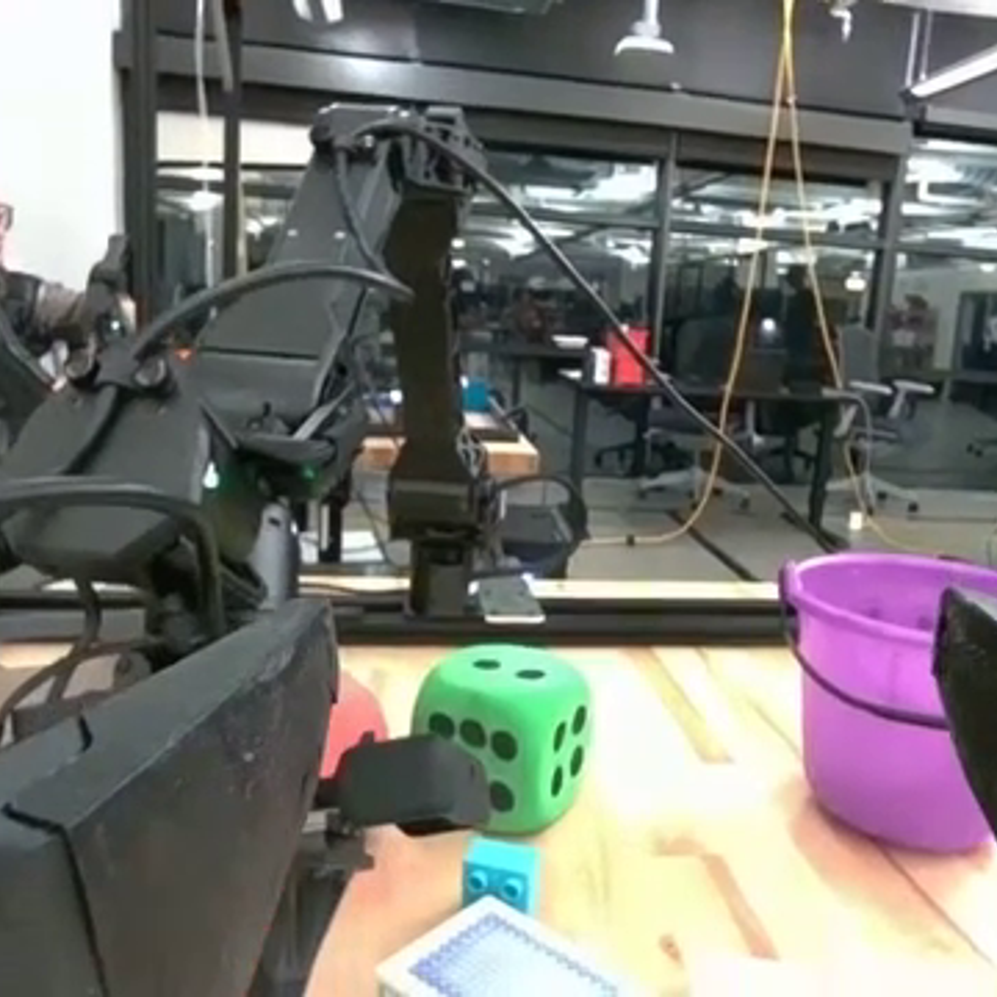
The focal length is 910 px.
- If a printer prints this photo starting from its top edge, which of the green die at (502,702) or the small blue brick at (502,862) gets printed first?
Options: the green die | the small blue brick
- the green die
- Viewed upside down, would the green die at (502,702) look lower in the photo than the small blue brick at (502,862)?
Options: yes | no
- yes
